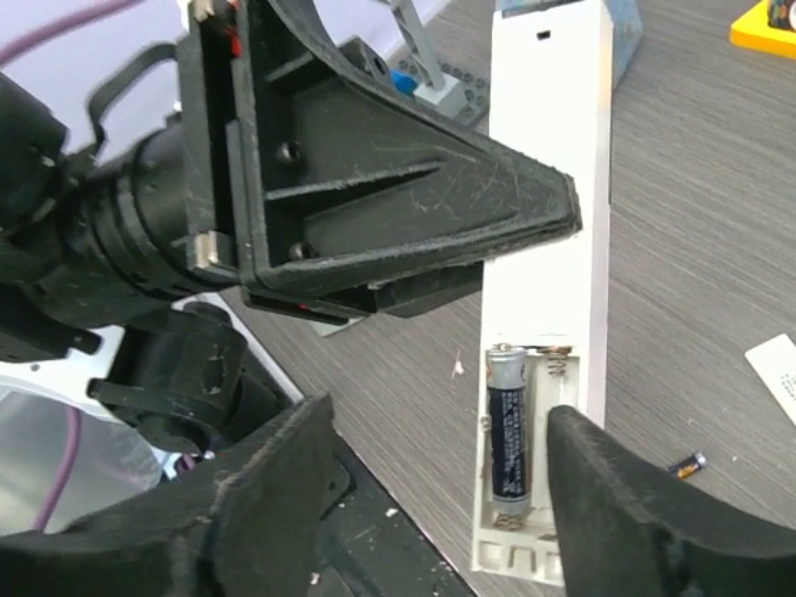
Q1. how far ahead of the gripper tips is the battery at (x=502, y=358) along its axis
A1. approx. 1.4 cm

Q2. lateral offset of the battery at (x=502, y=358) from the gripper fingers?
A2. right by 1.6 cm

